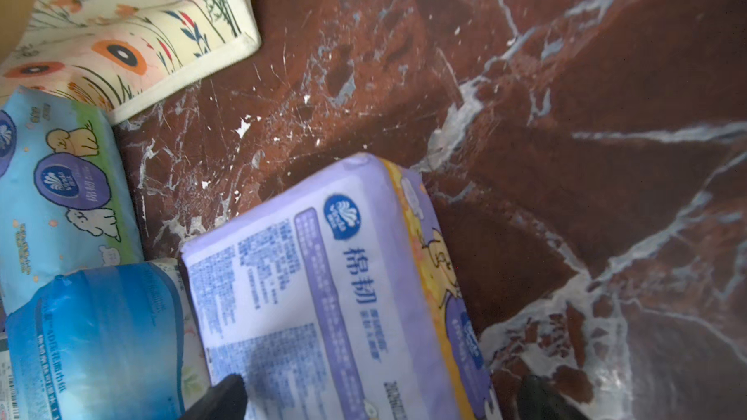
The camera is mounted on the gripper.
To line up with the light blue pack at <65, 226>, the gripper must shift left.
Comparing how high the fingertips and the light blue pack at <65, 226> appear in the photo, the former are lower.
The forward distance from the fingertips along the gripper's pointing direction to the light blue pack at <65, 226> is 10.5 cm.
